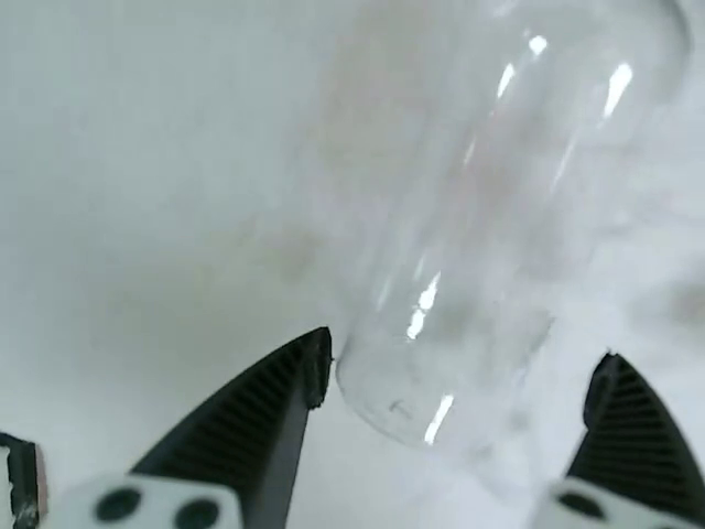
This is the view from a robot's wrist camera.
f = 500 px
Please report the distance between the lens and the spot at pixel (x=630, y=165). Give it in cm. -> 13
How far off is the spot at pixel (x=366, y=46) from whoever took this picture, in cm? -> 12
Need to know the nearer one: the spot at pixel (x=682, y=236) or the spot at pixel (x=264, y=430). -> spot at pixel (x=264, y=430)
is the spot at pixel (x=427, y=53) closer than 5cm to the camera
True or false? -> False
